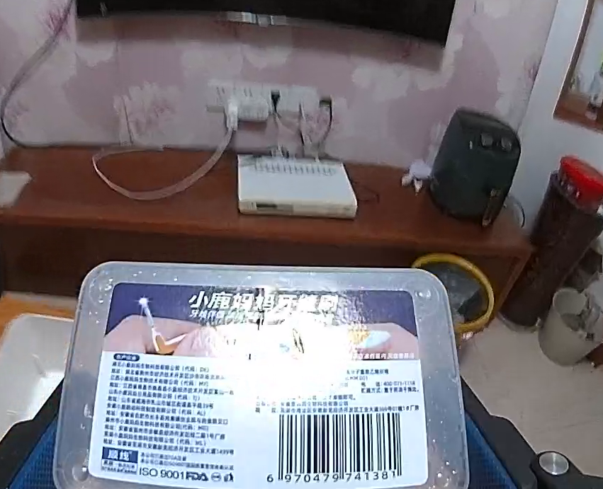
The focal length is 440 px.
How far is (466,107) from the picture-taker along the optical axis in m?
1.347

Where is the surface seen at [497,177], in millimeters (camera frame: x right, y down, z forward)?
(574, -196, 1177)

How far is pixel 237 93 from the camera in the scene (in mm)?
1267

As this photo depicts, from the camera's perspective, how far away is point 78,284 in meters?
1.217

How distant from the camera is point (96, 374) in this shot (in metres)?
0.085

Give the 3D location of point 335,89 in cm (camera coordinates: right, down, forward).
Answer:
(11.0, -47.7, 128.8)

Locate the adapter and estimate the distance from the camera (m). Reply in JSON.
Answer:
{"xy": [233, 112], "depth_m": 1.247}

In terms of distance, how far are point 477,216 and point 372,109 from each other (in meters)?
0.466

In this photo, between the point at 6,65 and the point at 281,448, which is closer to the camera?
the point at 281,448

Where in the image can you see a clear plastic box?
(260,390)

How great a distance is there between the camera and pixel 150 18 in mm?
1085

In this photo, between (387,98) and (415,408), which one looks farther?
(387,98)

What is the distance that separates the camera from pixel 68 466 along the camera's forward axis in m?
0.074

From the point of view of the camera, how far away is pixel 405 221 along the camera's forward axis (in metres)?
1.226

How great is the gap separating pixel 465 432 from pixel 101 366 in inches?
3.23

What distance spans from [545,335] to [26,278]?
177.8 centimetres

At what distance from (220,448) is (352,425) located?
0.027 meters

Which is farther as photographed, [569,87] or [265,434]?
[569,87]

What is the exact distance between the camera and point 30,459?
0.228 feet
